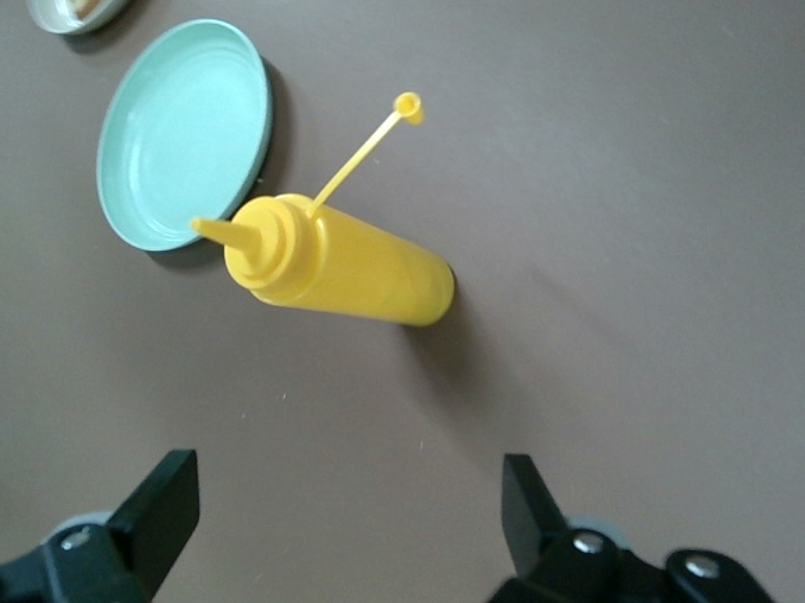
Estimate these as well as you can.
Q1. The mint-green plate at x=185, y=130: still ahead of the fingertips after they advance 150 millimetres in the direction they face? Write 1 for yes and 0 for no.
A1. 1

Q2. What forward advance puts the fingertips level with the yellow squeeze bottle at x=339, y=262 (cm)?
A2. 6.5 centimetres.

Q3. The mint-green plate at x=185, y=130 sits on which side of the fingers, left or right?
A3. Left.

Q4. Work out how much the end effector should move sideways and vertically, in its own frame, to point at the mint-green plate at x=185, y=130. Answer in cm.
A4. 16.3 centimetres left, 14.6 centimetres up.

